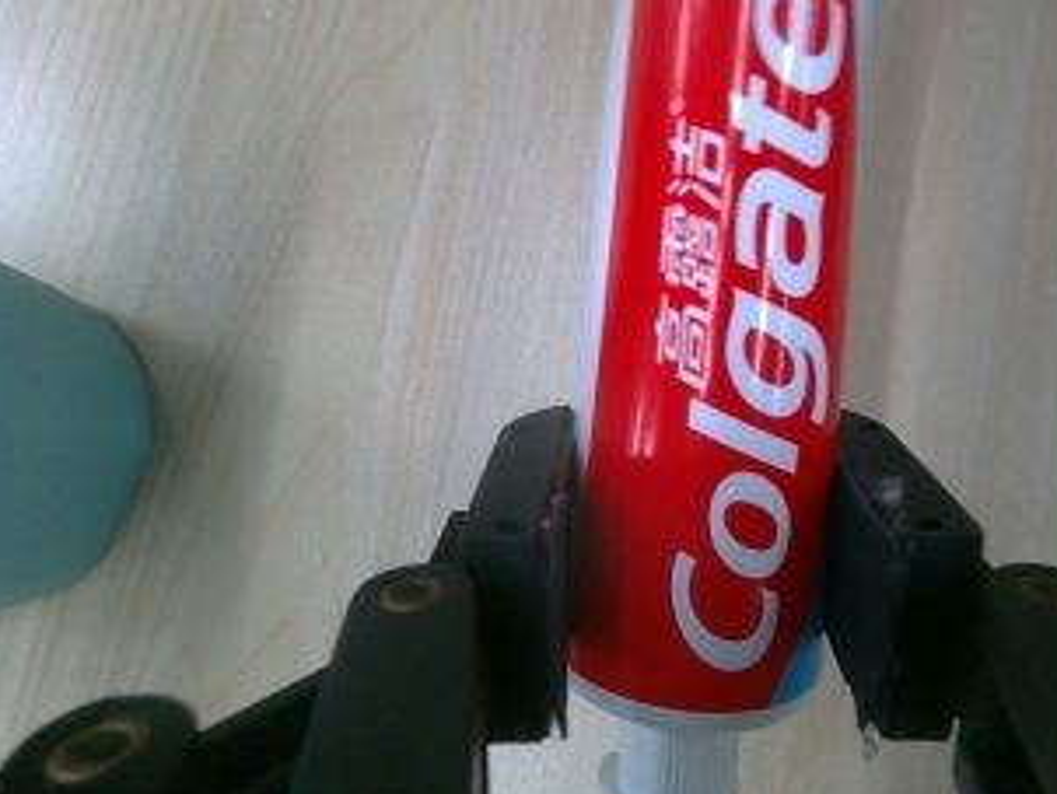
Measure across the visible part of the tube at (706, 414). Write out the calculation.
Actual size ≈ 2.9 cm
Edge pixels: (583, 406), (835, 424)
Apparent size = √((835 − 583)² + (424 − 406)²) = 253 px
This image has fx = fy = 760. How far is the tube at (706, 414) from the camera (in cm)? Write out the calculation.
Depth = focal length × actual size ÷ apparent size = 760 × 2.9 ÷ 253 = 8.7 cm
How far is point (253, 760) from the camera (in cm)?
6.2
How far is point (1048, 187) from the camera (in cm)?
14.8
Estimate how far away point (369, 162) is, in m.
0.17
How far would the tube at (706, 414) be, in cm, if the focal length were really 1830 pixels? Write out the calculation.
Depth = focal length × actual size ÷ apparent size = 1830 × 2.9 ÷ 253 = 21.0 cm
